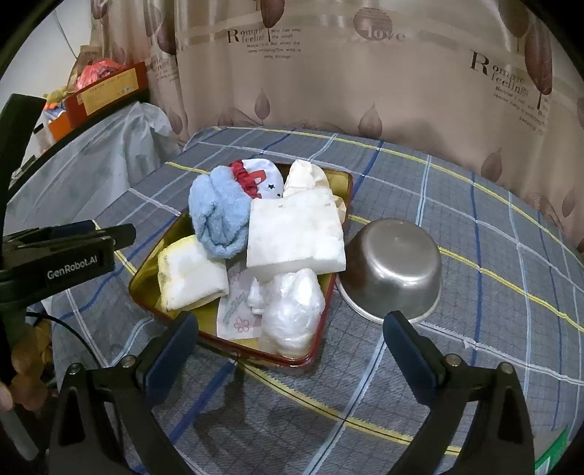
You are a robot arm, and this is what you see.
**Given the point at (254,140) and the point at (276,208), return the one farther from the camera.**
the point at (254,140)

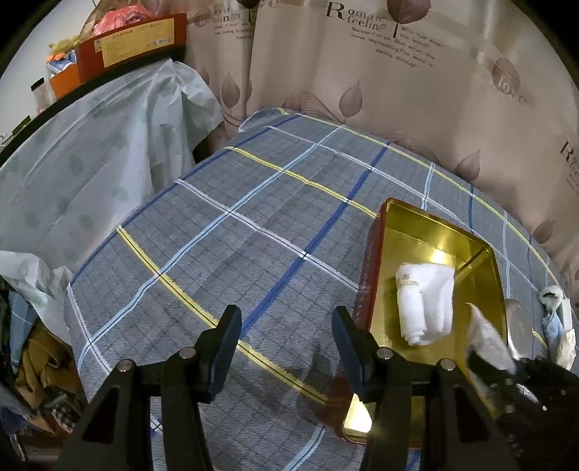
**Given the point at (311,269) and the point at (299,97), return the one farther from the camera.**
the point at (299,97)

